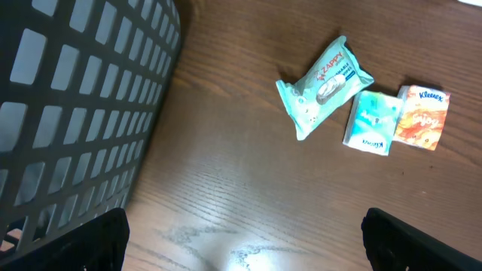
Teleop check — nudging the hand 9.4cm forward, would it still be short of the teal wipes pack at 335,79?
Yes
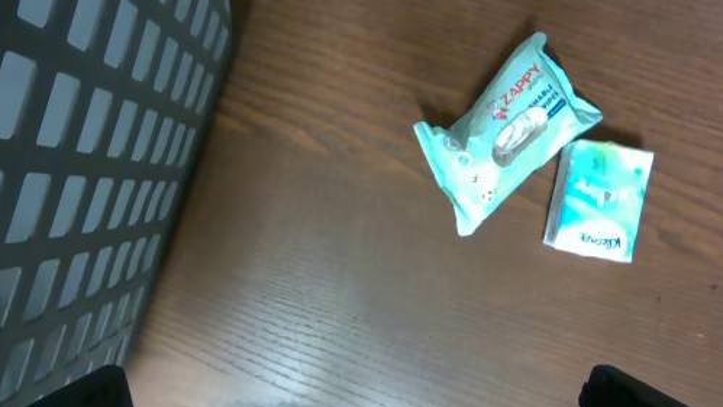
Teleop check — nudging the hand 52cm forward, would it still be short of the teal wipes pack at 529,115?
No
